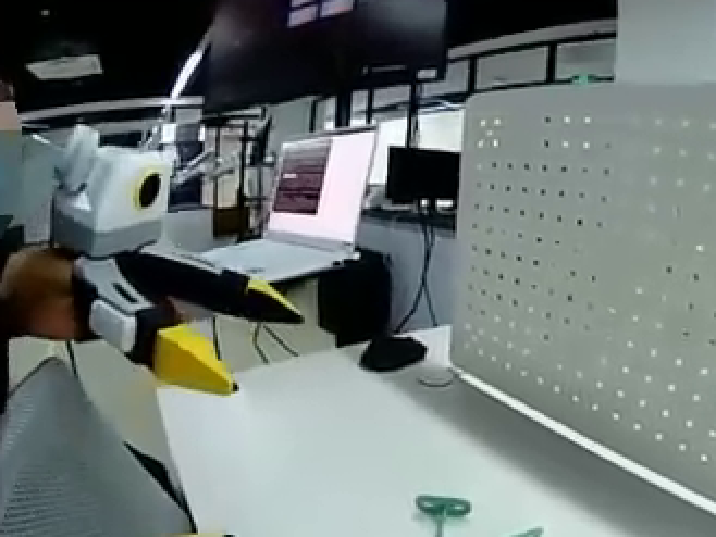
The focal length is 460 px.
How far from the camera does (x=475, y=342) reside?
22.28 inches

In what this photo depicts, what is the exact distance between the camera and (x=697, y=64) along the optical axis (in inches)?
78.95

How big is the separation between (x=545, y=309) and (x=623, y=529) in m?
0.24

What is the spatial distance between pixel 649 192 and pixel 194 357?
1.197ft

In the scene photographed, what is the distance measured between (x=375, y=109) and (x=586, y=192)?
6.39m

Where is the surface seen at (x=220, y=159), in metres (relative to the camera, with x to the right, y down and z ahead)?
(-1.506, -1.165, 4.722)

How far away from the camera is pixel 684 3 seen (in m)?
2.01

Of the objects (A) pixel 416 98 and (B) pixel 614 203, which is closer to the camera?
(B) pixel 614 203

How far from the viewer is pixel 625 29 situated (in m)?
2.39

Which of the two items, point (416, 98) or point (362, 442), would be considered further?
point (416, 98)

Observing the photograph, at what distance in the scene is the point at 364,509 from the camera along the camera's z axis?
34.9 cm

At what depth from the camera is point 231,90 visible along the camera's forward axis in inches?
37.58

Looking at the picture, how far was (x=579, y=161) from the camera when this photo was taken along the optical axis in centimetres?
40.2

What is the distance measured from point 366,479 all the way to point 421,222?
2336 mm

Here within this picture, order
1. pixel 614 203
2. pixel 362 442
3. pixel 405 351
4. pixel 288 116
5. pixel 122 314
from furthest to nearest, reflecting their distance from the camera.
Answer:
1. pixel 288 116
2. pixel 405 351
3. pixel 362 442
4. pixel 614 203
5. pixel 122 314

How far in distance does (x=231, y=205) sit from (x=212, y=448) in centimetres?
462.0

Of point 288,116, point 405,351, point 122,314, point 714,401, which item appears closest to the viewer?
point 122,314

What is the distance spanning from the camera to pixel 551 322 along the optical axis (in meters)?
0.45

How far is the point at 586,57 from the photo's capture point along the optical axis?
3369mm

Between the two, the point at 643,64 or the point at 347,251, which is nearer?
the point at 347,251

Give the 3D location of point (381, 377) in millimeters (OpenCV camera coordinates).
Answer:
(30, 145, 608)

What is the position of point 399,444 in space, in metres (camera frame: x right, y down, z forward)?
(0.038, 0.179, 0.446)

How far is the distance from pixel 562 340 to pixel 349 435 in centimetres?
24.7
